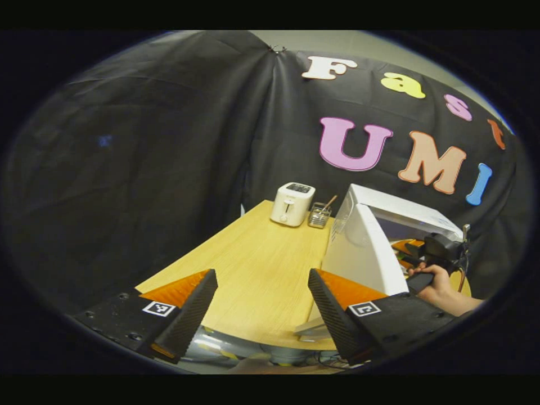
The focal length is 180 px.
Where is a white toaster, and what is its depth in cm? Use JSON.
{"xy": [295, 194], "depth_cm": 63.2}
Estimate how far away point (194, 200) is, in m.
0.65
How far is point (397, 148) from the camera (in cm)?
59.3
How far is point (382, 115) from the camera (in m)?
0.57
